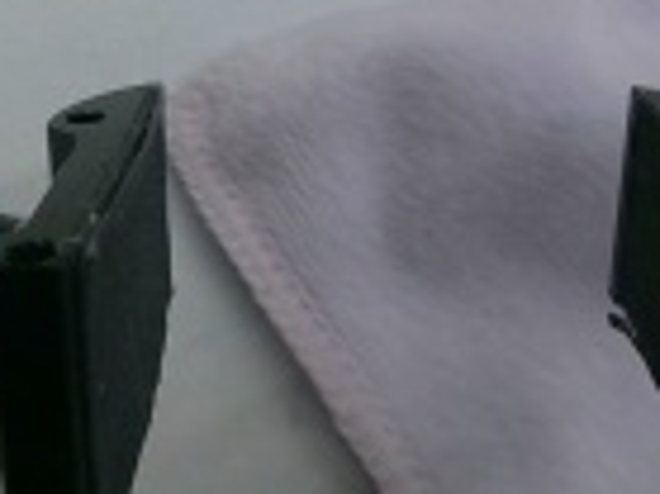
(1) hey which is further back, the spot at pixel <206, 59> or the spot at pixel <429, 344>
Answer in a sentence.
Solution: The spot at pixel <206, 59> is the farther one.
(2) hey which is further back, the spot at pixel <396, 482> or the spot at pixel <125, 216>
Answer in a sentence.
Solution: The spot at pixel <396, 482> is the farther one.
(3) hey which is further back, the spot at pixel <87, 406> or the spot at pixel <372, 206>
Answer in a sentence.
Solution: The spot at pixel <372, 206> is the farther one.
